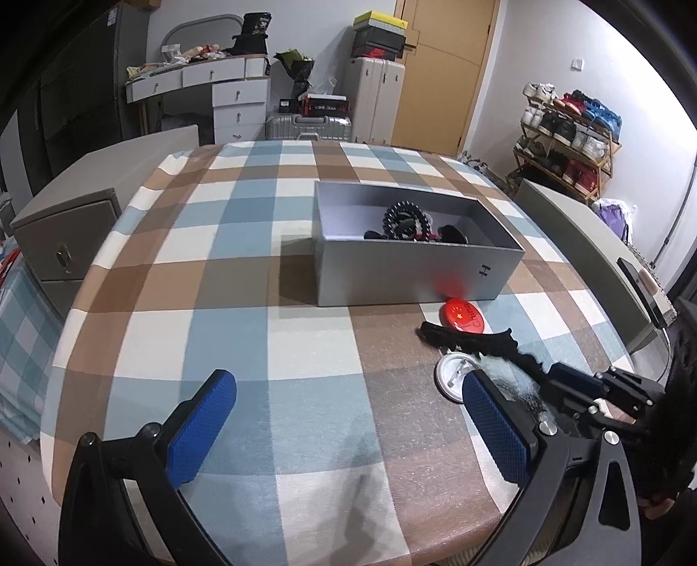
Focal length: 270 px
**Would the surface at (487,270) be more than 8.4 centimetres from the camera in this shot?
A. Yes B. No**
A

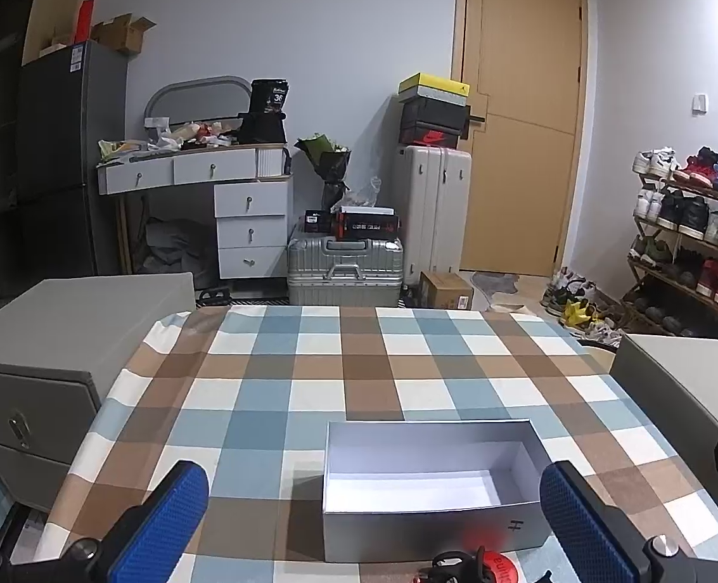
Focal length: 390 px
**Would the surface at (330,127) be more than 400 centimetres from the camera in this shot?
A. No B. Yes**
A

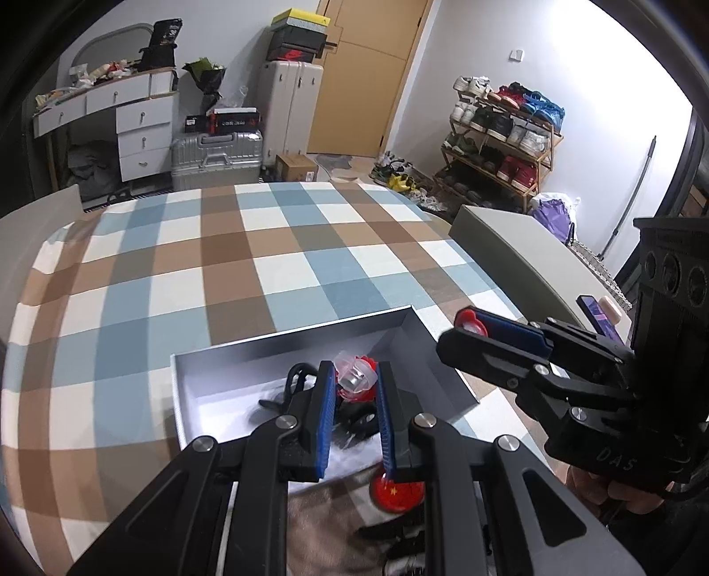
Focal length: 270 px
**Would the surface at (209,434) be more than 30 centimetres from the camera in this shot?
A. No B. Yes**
A

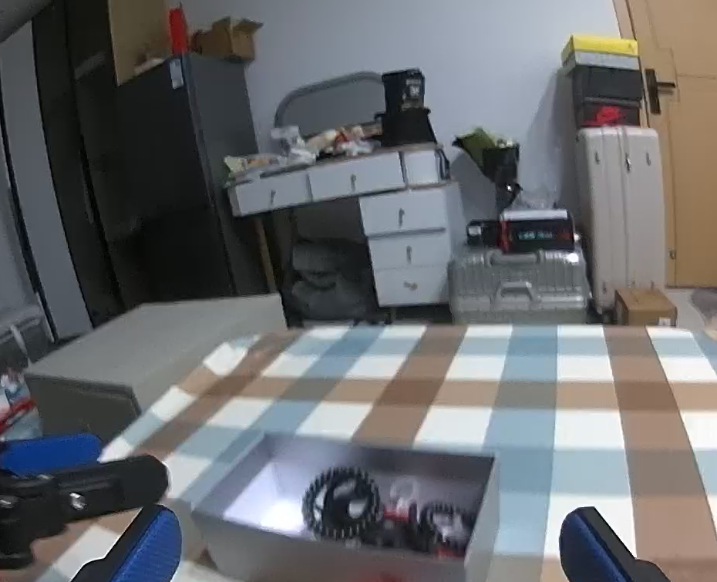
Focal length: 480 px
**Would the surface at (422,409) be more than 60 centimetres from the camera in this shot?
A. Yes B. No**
B

